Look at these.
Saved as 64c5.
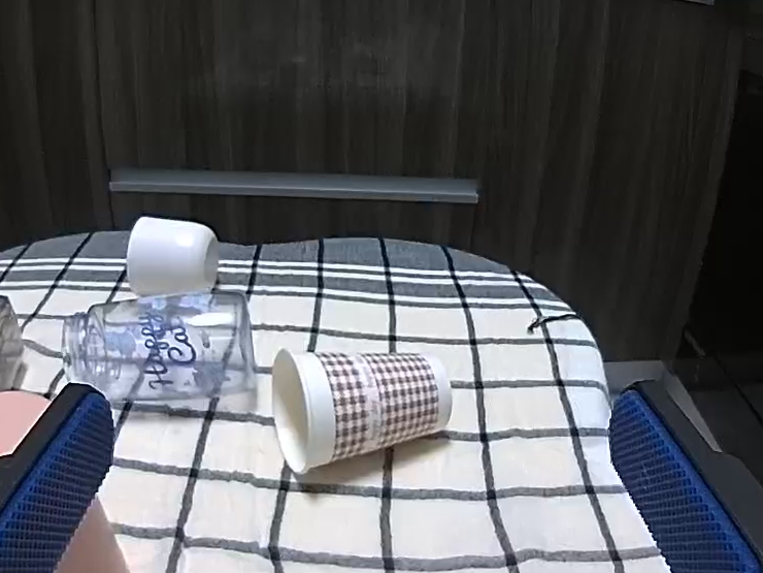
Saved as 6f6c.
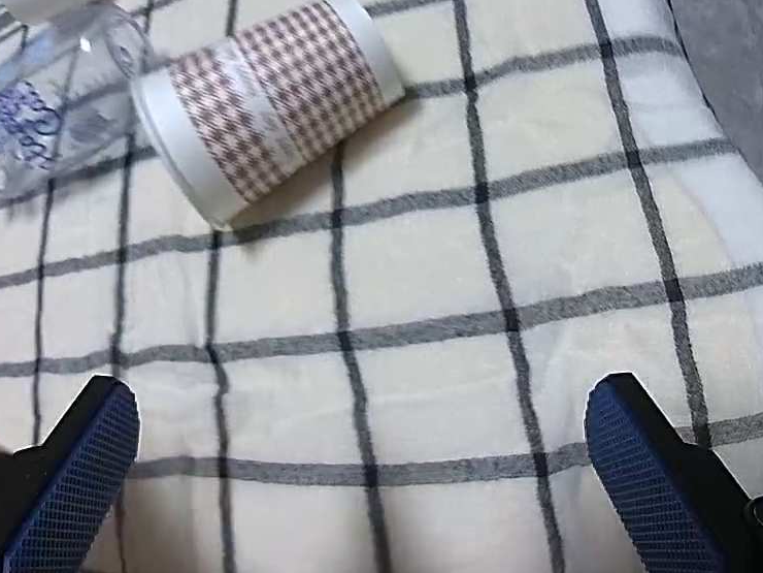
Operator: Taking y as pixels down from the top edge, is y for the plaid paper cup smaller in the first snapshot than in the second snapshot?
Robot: no
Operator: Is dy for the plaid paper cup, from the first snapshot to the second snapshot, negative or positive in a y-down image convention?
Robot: negative
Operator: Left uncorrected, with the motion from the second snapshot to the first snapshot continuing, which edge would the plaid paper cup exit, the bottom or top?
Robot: bottom
